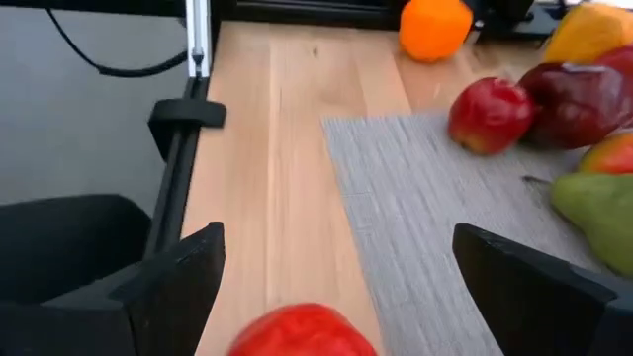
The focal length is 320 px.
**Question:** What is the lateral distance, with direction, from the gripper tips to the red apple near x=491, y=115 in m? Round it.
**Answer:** right: 0.13 metres

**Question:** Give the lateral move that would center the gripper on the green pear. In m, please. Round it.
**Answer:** right: 0.18 metres

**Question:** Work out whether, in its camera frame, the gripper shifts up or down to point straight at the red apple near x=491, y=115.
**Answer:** up

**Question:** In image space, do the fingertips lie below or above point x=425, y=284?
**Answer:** above

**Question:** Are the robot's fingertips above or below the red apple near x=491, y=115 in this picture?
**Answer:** below

